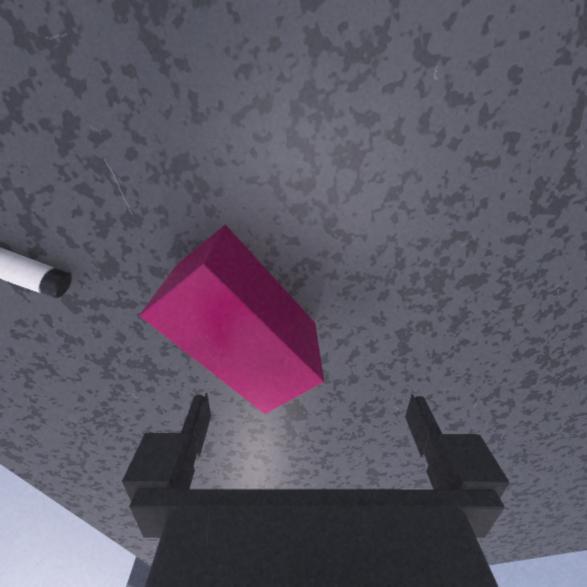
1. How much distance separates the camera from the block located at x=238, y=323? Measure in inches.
5.7 in.
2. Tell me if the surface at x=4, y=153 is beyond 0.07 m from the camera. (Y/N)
Y.
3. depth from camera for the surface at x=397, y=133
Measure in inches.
6.2 in.
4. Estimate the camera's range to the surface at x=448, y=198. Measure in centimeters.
17.4 cm.
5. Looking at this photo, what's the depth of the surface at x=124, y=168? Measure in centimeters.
16.1 cm.
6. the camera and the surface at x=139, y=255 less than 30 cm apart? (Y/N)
Y.
